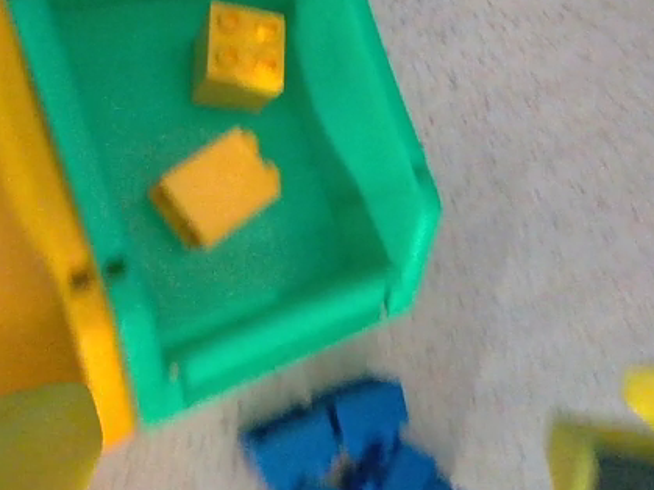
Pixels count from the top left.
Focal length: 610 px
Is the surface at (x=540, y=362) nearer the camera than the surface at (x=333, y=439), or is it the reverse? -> The surface at (x=333, y=439)
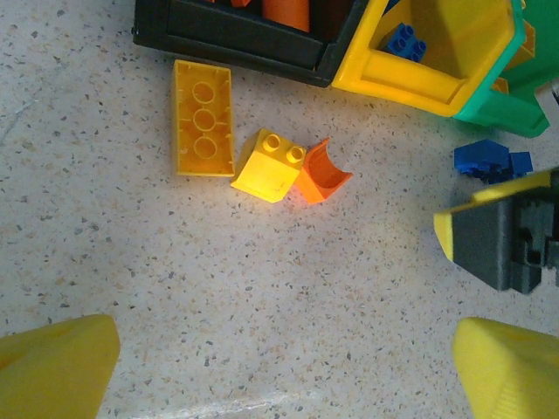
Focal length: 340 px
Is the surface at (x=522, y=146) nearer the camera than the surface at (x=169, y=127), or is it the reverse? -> The surface at (x=169, y=127)
